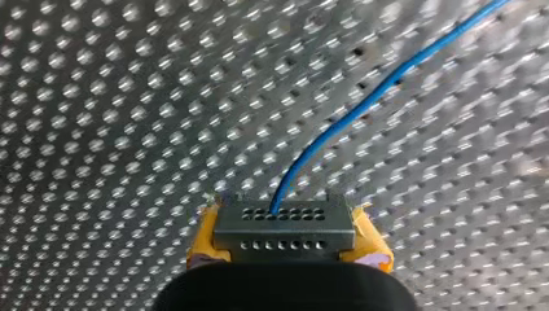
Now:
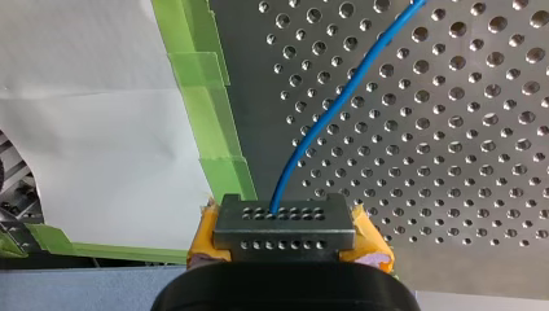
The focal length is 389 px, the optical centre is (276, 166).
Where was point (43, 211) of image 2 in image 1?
out of view
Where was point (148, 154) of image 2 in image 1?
out of view
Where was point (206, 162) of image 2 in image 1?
out of view
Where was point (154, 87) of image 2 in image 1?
out of view
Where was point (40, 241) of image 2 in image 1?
out of view
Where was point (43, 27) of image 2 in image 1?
out of view
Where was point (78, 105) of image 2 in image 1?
out of view
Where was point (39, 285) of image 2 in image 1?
out of view
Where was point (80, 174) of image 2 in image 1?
out of view
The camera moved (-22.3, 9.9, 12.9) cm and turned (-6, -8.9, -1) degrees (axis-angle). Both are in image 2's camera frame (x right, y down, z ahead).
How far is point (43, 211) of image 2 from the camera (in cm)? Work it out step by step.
Match in image 1: out of view, so can't triangulate
Estimated depth ≈ 48.6 cm
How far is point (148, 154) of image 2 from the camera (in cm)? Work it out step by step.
Match in image 1: out of view, so can't triangulate
Estimated depth ≈ 36.3 cm
